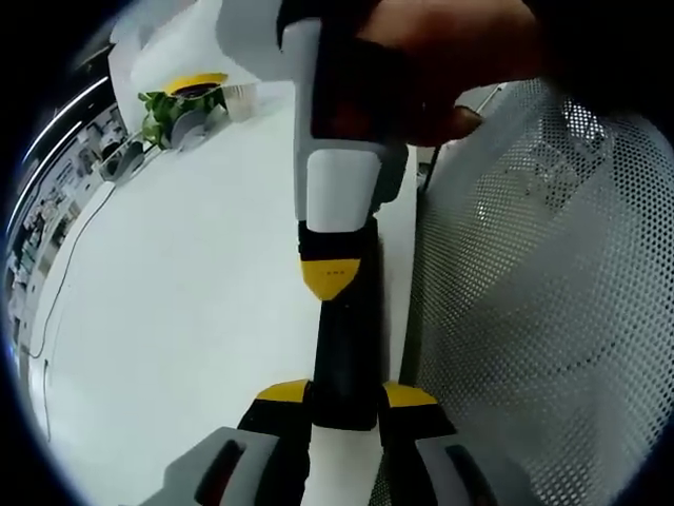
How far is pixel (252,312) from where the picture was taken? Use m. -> Approx. 0.150m
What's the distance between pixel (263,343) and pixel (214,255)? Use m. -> Approx. 0.100m
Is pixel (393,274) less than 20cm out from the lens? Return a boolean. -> True
